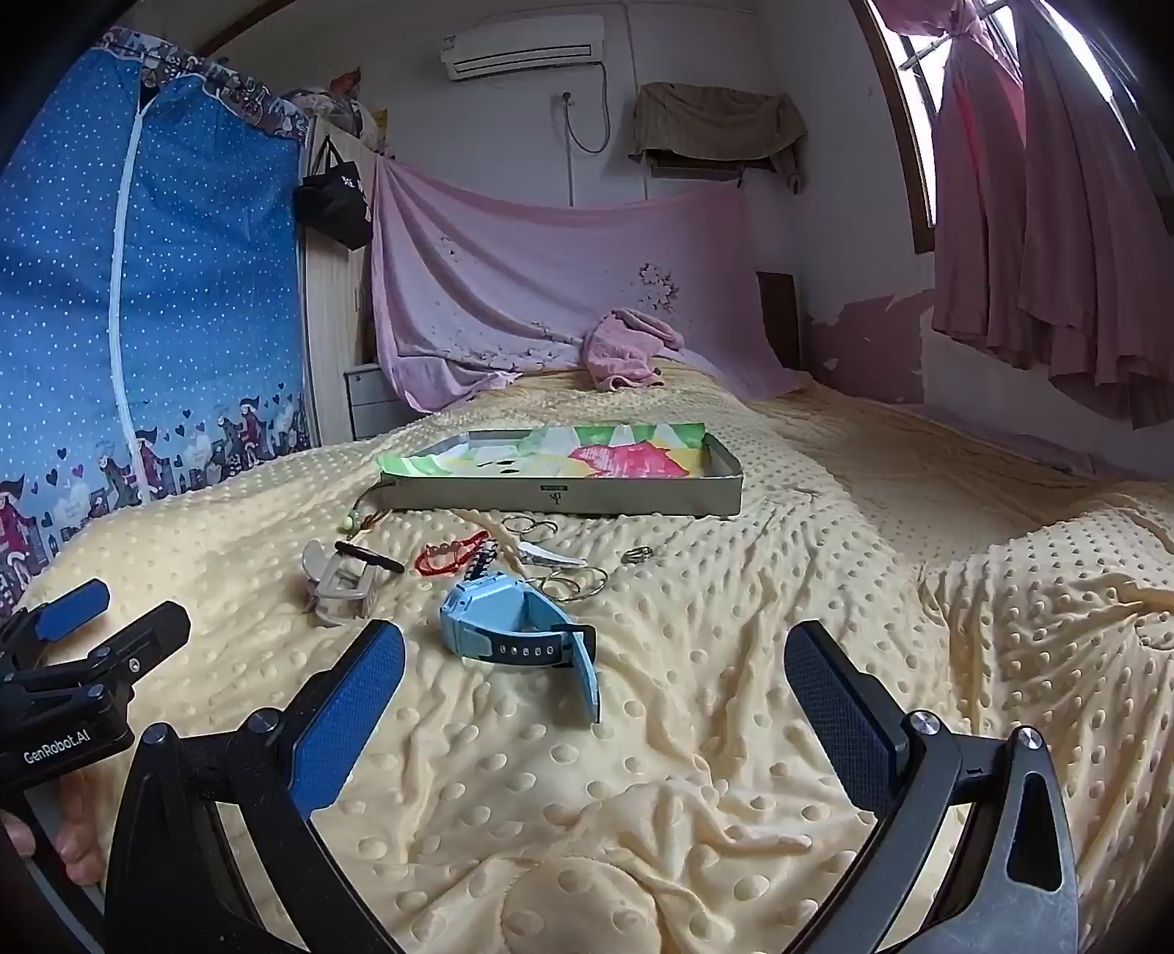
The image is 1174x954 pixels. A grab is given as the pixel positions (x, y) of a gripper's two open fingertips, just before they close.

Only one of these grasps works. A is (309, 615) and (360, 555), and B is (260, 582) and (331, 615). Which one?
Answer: A

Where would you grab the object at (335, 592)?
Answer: [[300, 568], [382, 596]]

